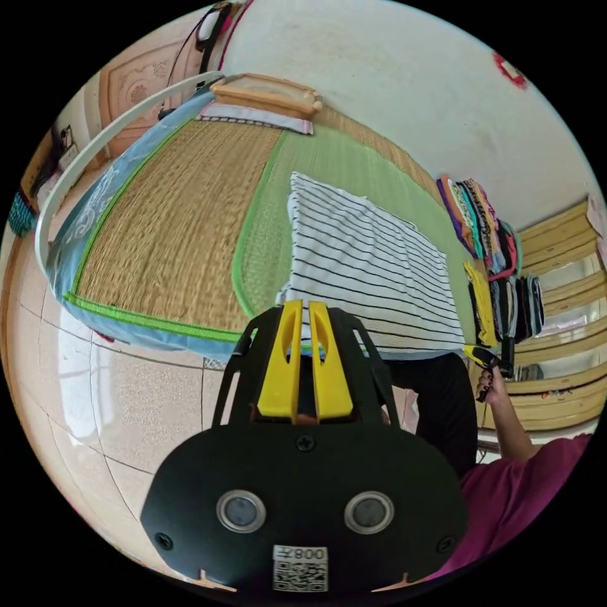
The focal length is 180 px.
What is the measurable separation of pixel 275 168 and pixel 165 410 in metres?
1.412

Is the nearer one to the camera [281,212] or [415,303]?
[281,212]

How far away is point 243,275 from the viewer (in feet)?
1.178

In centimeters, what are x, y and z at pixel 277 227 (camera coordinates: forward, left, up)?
(41.7, 7.0, 20.6)

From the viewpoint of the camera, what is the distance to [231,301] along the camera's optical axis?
13.52 inches

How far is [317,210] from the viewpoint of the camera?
0.450 metres

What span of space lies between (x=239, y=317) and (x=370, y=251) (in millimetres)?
411

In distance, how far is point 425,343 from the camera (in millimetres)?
518

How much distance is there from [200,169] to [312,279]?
470 millimetres

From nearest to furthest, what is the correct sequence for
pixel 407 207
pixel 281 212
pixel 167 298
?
pixel 167 298, pixel 281 212, pixel 407 207

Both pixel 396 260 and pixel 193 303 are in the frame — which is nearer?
pixel 193 303

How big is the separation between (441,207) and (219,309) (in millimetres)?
1623

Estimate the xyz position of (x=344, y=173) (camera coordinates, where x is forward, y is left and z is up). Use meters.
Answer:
(0.587, -0.159, 0.549)

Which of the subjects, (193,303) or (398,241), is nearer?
(193,303)

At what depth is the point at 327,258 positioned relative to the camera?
422mm

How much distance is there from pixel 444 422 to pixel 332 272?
2.402ft

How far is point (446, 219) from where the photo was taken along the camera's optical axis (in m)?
0.984

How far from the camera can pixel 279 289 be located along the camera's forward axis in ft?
1.260

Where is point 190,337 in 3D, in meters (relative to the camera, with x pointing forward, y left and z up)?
(0.311, 0.231, -0.057)

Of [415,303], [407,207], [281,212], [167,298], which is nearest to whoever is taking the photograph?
[167,298]

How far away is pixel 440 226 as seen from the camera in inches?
34.67

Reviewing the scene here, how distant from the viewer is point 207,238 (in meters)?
0.348

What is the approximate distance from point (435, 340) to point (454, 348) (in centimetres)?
20.8
